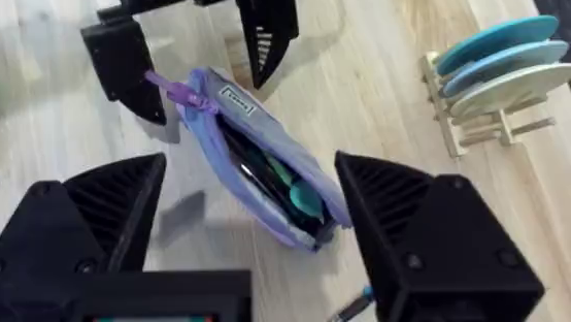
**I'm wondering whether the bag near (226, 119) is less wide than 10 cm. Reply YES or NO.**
YES

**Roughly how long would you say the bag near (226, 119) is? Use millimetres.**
About 216 mm, I think.

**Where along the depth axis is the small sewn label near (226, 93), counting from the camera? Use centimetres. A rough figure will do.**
I'd say 37 cm.

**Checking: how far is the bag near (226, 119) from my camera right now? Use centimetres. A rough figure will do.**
About 37 cm.

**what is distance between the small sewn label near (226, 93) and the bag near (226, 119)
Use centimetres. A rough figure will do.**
Just about 3 cm.

